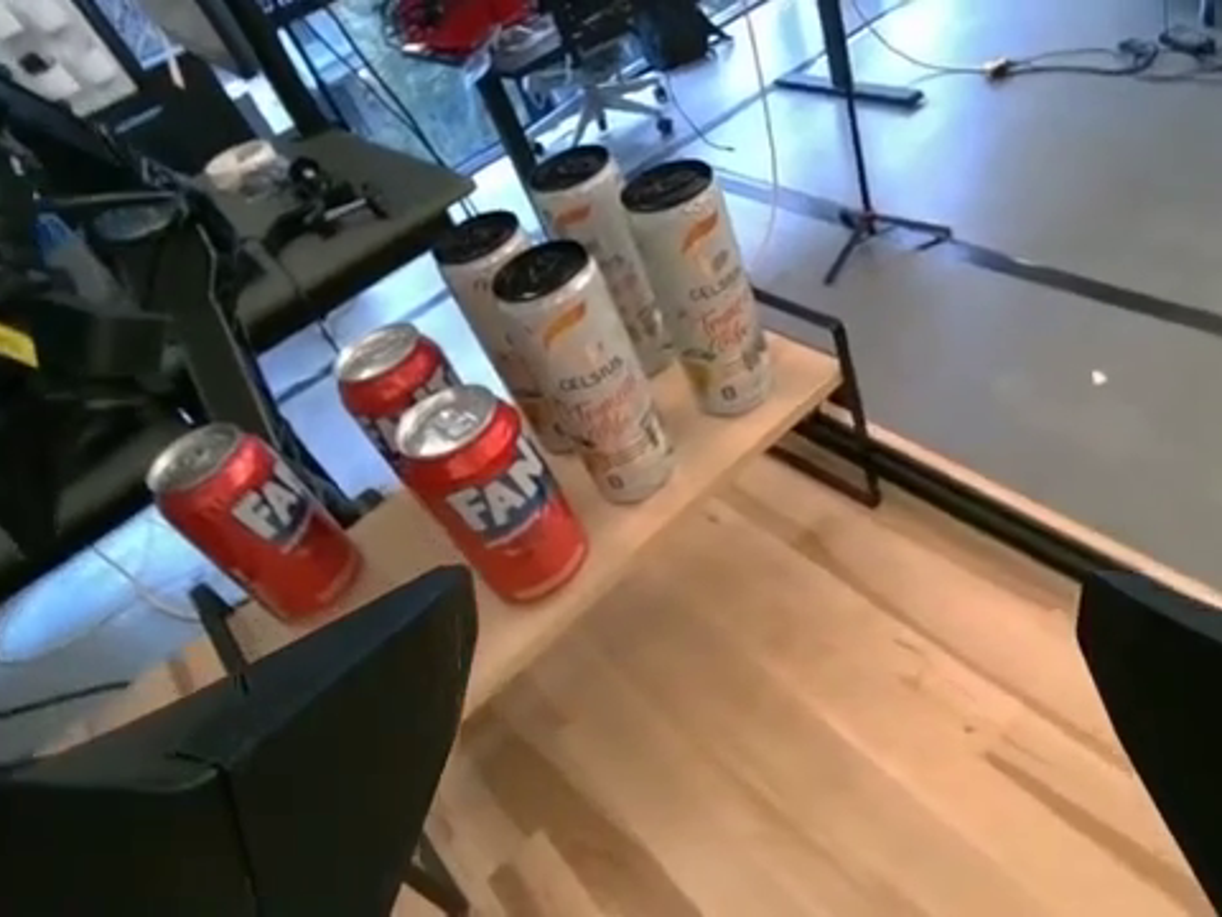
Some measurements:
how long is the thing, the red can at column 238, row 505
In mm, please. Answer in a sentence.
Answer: Lengthwise, the red can at column 238, row 505 comes in at around 131 mm.
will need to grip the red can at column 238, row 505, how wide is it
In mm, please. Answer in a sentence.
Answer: The span of the red can at column 238, row 505 from edge to edge is 64 mm.
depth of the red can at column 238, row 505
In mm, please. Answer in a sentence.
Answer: The estimated depth of the red can at column 238, row 505 from the camera is 453 mm.
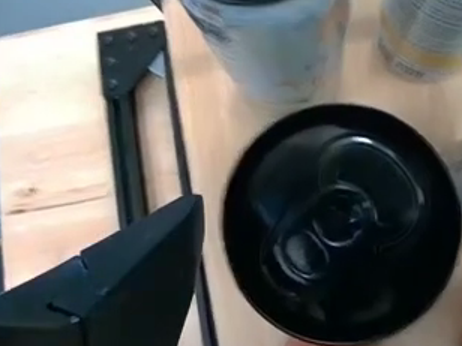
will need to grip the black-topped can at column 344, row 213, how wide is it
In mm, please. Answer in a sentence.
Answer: The span of the black-topped can at column 344, row 213 from edge to edge is 54 mm.
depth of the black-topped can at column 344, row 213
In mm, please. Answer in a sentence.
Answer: The estimated depth of the black-topped can at column 344, row 213 from the camera is 110 mm.
